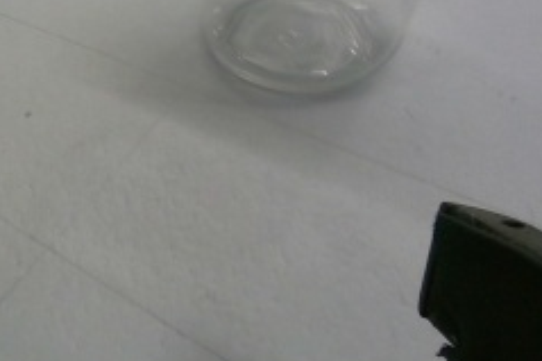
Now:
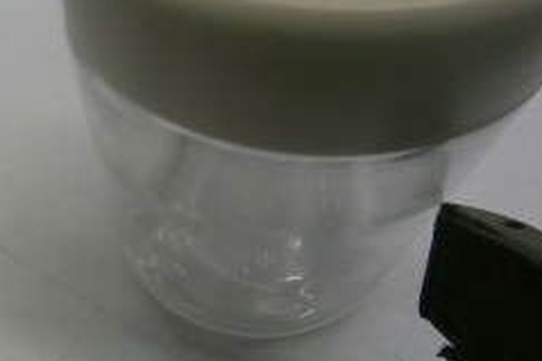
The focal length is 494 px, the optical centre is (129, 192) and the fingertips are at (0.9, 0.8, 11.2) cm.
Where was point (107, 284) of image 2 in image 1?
[190, 64]
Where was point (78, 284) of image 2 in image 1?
[168, 70]
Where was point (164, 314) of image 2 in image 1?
[233, 81]
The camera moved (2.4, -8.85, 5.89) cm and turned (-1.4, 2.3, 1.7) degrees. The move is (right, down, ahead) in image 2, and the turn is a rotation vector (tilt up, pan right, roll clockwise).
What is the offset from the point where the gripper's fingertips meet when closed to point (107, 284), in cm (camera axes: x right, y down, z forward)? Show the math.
Same point in image 1: (190, 64)
Lens distortion: small
Without the rotation = (190, 64) rotated by (1.4, -2.3, -1.7) degrees = (166, 50)
Shift in y = 50 - 284 = -234 px
Pixels from centre = 50 - 192 = -142 px
Depth = (focal length * move down - pixels from centre * move ahead) / shift = (494 * (-8.85) - (-142) * 5.89) / (-234) = (-4371.9 - (-836.38)) / (-234) = -3535.52 / (-234) = 15.1 cm
Right of the camera = (x - centre x) * depth / focal length = (107 - 129) * 15.1 / 494 = -0.7 cm
Down from the camera = (y - centre y) * depth / focal length = (284 - 192) * 15.1 / 494 = 2.8 cm
Offset = (right, down, depth) - fingertips = (-0.7, 2.8, 15.1) - (0.9, 0.8, 11.2) = (-1.6, 2.0, 3.9) cm
Would closing now pinch that exact spot? no
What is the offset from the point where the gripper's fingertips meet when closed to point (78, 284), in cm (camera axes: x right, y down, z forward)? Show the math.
Same point in image 1: (168, 70)
Lens distortion: small
Without the rotation = (168, 70) rotated by (1.4, -2.3, -1.7) degrees = (144, 57)
Shift in y = 57 - 284 = -227 px
Pixels from centre = 57 - 192 = -135 px
Depth = (focal length * move down - pixels from centre * move ahead) / shift = (494 * (-8.85) - (-135) * 5.89) / (-227) = (-4371.9 - (-795.15)) / (-227) = -3576.75 / (-227) = 15.8 cm
Right of the camera = (x - centre x) * depth / focal length = (78 - 129) * 15.8 / 494 = -1.6 cm
Down from the camera = (y - centre y) * depth / focal length = (284 - 192) * 15.8 / 494 = 2.9 cm
Offset = (right, down, depth) - fingertips = (-1.6, 2.9, 15.8) - (0.9, 0.8, 11.2) = (-2.5, 2.1, 4.6) cm
Would closing now pinch that exact spot? no
